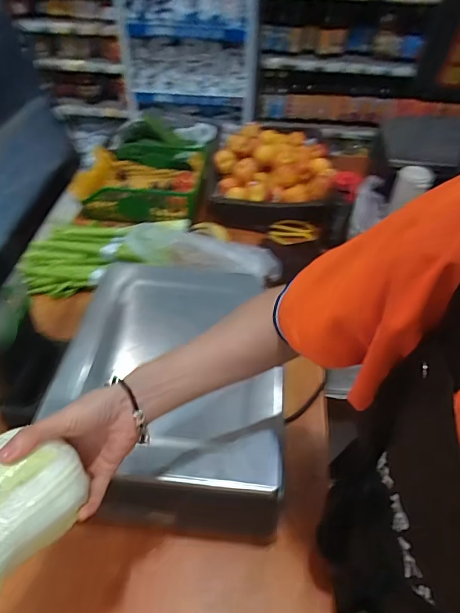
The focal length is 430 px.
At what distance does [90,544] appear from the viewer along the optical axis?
542mm

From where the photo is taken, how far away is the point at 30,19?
2225mm

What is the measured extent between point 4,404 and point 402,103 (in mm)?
2635

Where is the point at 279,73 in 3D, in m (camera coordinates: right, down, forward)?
(0.280, -1.325, 2.449)

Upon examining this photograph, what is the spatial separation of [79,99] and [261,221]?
6.720 feet

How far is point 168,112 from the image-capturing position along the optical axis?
239.3cm

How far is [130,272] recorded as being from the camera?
0.682 metres

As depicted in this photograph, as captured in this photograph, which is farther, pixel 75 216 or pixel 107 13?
pixel 107 13

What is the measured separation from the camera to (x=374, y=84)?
7.979 ft

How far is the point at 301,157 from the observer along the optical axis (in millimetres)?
1167

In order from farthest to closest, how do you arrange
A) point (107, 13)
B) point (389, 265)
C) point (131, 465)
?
1. point (107, 13)
2. point (131, 465)
3. point (389, 265)

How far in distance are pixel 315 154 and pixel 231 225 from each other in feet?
1.108

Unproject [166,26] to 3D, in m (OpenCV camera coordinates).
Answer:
(-0.326, -1.446, 2.223)

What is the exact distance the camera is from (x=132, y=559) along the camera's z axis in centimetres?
55.5

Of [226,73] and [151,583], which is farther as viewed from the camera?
[226,73]

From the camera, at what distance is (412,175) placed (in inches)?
38.44

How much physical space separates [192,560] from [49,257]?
65.5cm

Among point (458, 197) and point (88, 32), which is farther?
point (88, 32)

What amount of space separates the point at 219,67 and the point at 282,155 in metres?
1.450

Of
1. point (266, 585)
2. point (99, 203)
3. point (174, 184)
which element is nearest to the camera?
point (266, 585)

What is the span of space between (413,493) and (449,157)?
1365 mm

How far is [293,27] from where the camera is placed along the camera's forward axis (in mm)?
2405

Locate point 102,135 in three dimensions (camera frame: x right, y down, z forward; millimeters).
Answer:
(-794, -1059, 2674)
